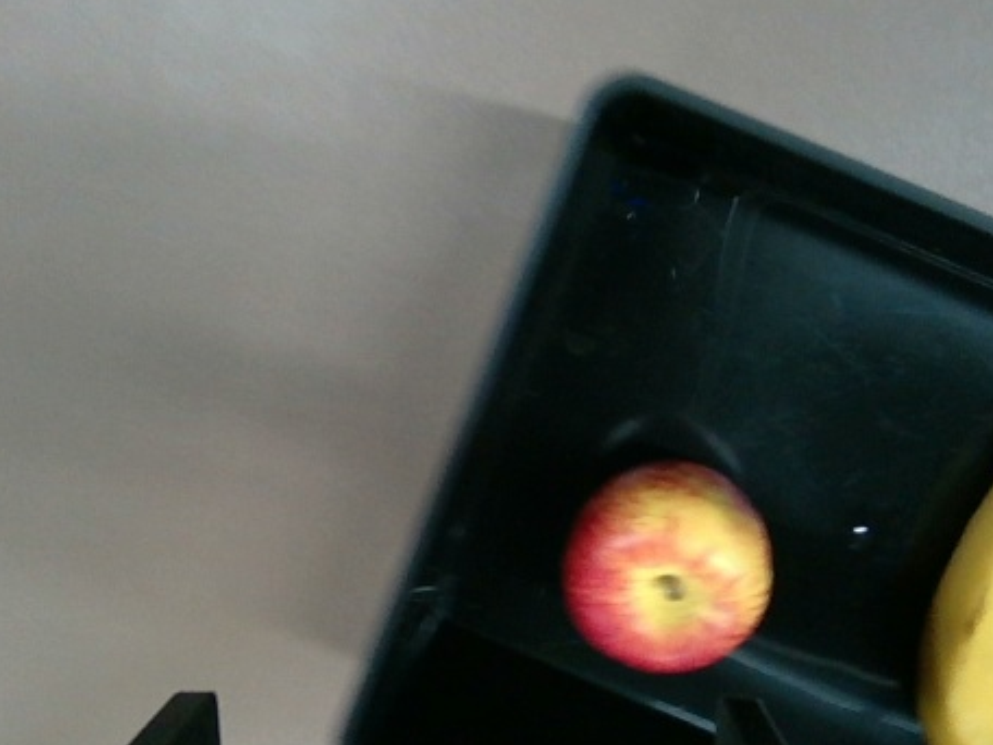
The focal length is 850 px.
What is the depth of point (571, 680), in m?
0.383
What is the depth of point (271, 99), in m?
0.331
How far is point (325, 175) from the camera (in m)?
0.336
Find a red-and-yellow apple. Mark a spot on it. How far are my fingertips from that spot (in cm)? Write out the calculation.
Where the fingertips would meet: at (467, 742), depth ≈ 16.4 cm
Red-and-yellow apple: at (667, 565), depth ≈ 28.8 cm
Forward = object depth - fingertip depth = 28.8 - 16.4 = 12.4 cm
Right of the fingertips ≈ 6.0 cm
Down from the fingertips ≈ -1.4 cm
Total distance = sqrt(forward^2 + right^2 + down^2) = sqrt(12.4^2 + 6.0^2 + (-1.4)^2) = 13.8 cm
